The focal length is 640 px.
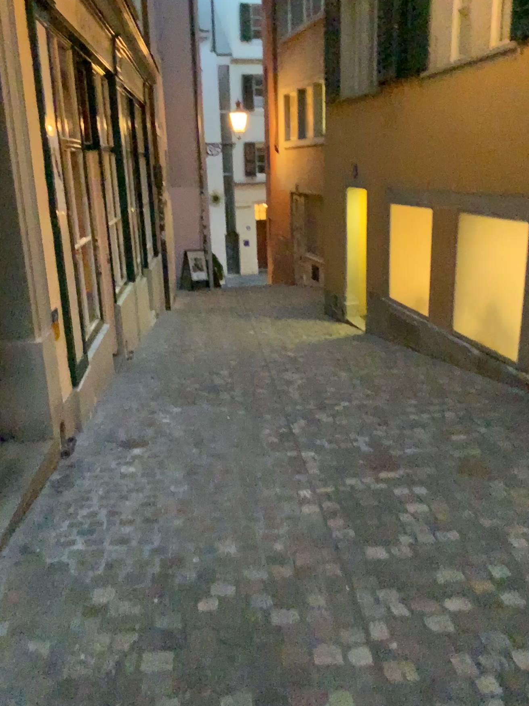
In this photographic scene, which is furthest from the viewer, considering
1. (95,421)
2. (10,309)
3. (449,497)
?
(95,421)

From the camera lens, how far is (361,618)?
2.20m

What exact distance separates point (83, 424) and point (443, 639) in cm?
296

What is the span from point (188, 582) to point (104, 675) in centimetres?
55

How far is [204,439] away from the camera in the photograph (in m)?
4.10

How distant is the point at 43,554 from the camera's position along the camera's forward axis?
2621 millimetres

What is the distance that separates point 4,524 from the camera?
2.85 m

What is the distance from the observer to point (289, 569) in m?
2.48

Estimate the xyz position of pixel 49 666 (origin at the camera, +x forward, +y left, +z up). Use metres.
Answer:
(1.95, 0.65, -0.94)

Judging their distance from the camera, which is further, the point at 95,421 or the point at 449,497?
the point at 95,421

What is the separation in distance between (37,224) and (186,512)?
188cm

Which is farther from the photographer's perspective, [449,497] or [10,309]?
[10,309]

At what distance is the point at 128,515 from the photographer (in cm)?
300

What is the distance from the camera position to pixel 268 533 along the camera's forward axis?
9.14ft

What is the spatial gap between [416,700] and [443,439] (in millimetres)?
2308

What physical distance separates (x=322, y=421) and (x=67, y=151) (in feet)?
8.15

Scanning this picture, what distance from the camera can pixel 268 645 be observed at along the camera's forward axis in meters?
2.05

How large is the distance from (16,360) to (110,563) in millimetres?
1477

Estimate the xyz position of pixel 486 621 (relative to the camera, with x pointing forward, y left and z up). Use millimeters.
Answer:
(2204, -756, -915)

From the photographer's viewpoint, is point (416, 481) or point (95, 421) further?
point (95, 421)

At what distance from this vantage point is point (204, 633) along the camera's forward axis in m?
2.12

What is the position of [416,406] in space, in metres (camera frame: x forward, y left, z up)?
(4.63, -1.10, -0.38)

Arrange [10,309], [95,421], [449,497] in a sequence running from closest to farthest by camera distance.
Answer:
[449,497] → [10,309] → [95,421]
